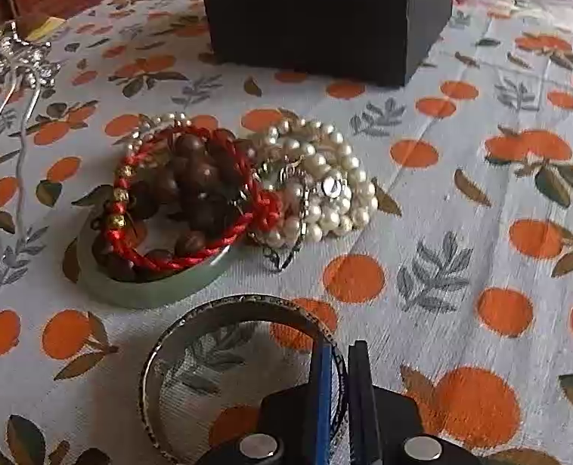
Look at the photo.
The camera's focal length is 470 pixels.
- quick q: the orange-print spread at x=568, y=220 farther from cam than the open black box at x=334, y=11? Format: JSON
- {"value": false}
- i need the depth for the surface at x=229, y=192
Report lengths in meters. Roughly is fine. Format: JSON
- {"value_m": 0.17}
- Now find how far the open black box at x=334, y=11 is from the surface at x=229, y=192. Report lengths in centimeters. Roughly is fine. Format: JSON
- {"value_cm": 12}
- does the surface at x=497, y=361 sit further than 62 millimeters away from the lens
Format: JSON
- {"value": true}
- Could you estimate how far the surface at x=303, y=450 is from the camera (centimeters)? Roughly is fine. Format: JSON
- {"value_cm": 8}
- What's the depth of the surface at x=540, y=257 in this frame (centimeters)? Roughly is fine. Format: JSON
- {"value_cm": 15}
